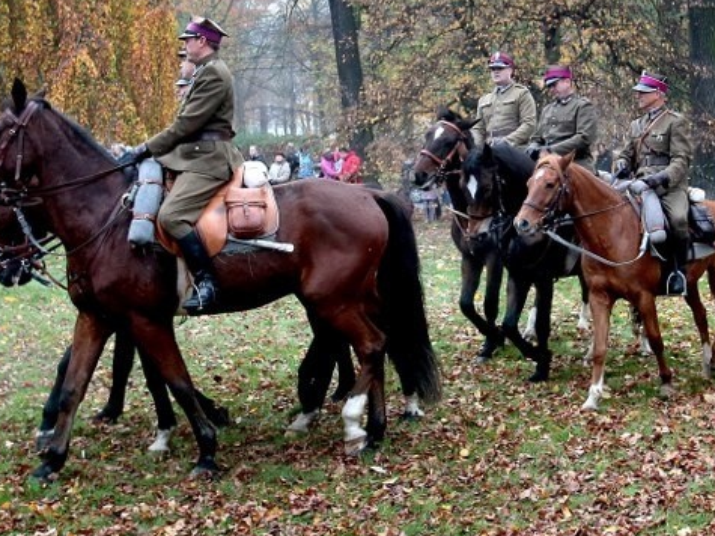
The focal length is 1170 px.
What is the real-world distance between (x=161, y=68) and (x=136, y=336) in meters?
16.9

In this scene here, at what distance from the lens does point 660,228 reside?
997 cm

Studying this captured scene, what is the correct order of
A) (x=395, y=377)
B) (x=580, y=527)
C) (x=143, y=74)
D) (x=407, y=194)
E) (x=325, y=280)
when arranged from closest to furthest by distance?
(x=580, y=527) → (x=325, y=280) → (x=395, y=377) → (x=143, y=74) → (x=407, y=194)

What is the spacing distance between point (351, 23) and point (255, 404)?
2109cm

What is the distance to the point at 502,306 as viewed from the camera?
14918 mm

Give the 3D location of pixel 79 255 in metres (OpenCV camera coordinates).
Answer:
(-1.95, -0.09, 8.14)

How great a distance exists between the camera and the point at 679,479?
25.3ft

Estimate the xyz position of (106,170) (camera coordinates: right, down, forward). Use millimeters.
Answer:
(-1803, -696, 8330)

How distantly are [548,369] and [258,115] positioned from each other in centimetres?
6300

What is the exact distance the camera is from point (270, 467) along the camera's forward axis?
8.26 metres

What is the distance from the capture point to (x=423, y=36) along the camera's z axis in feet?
82.4

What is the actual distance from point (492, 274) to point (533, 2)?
12967 mm

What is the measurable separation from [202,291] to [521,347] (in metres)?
3.81

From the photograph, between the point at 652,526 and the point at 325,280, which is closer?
the point at 652,526

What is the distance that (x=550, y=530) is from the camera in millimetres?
6921

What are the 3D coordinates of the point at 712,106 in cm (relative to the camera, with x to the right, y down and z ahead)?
(705, -322, 2370)

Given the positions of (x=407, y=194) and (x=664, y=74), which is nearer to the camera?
(x=664, y=74)

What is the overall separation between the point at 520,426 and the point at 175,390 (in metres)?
2.78

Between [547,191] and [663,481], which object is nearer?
[663,481]

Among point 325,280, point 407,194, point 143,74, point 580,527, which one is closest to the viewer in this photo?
point 580,527

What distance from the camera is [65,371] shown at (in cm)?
875

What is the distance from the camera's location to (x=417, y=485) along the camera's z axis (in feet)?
25.7

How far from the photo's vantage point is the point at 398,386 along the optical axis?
34.5 feet
